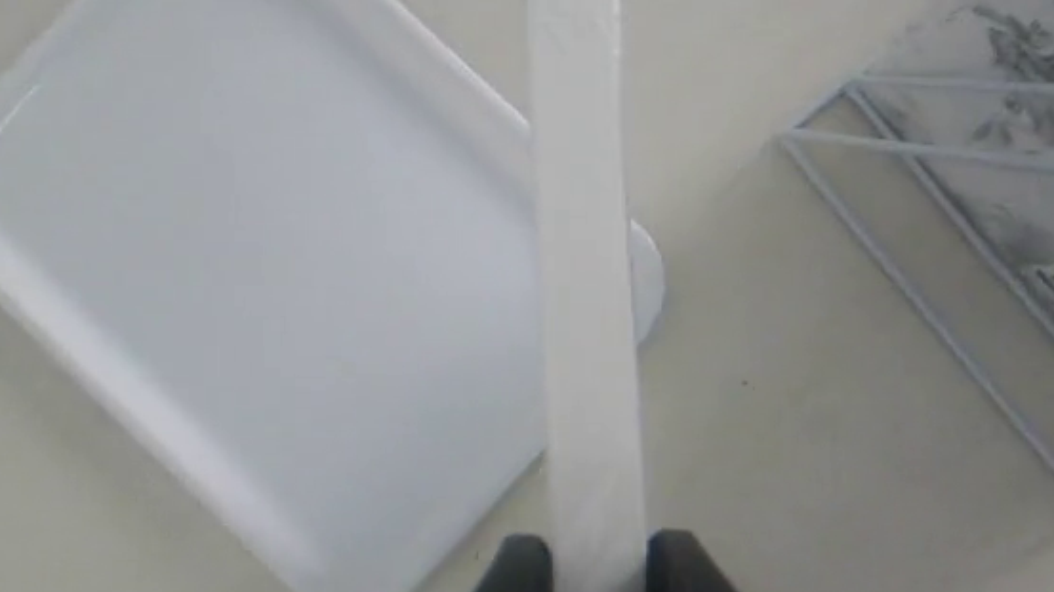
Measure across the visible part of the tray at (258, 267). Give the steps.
Real span ~ 27.4 cm
Opposite edges: (62, 17), (525, 468)
Span in pixels = sqrt((525 - 62)**2 + (468 - 17)**2) = 646 px
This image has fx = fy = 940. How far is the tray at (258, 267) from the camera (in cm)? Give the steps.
Depth = focal length * real span / span in pixels = 940 * 27.4 / 646 = 39.9 cm
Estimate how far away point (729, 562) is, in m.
0.37
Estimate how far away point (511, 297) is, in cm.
38.3
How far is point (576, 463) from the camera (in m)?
0.11
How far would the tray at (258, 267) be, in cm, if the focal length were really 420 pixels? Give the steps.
Depth = focal length * real span / span in pixels = 420 * 27.4 / 646 = 17.8 cm
